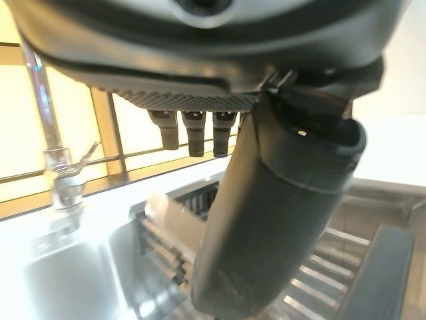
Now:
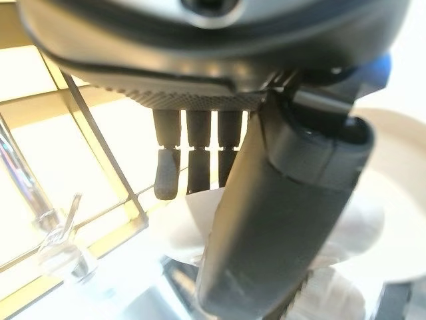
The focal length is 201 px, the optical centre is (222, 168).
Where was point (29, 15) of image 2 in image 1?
on the gripper
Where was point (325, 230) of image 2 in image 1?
on the gripper
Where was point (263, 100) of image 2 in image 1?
on the gripper
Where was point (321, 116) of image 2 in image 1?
on the gripper
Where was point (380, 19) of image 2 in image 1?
on the gripper
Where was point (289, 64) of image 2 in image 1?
on the gripper
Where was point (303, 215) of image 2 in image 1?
on the gripper
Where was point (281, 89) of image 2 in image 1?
on the gripper
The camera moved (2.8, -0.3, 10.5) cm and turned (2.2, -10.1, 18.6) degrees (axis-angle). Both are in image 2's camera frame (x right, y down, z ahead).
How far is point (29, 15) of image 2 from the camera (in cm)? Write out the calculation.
In image 1: it moves with the camera, so can't triangulate
Depth by eye ≈ 4.2 cm
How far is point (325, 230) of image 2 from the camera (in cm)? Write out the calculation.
In image 1: it moves with the camera, so can't triangulate
Depth by eye ≈ 6.7 cm
